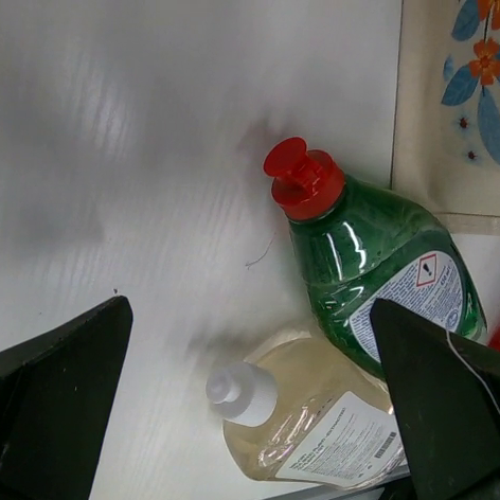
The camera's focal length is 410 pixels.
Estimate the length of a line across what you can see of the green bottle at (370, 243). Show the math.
Actual span: about 7.5 cm
Endpoints: (301, 270), (435, 219)
Span in pixels = sqrt((435 - 301)^2 + (270 - 219)^2) = 143 px
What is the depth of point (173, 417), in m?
0.238
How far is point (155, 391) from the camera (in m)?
0.222
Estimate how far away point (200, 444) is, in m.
0.261
